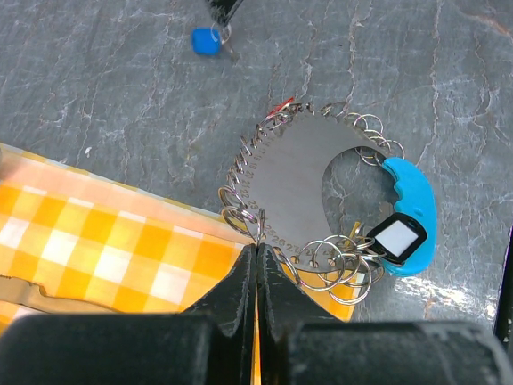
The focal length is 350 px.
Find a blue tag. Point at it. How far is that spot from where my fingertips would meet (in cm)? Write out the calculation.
Where the fingertips would meet: pixel (258, 253), depth ≈ 14.9 cm
Blue tag: pixel (207, 43), depth ≈ 32.2 cm
Forward = object depth - fingertip depth = 32.2 - 14.9 = 17.3 cm
Right of the fingertips ≈ -5.0 cm
Down from the fingertips ≈ -17.3 cm
Total distance = √(forward² + right² + down²) = √(17.3² + (-5.0)² + (-17.3)²) = 25.0 cm
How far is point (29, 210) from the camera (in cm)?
30.4
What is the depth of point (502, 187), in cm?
24.7
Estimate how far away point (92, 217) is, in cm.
29.0
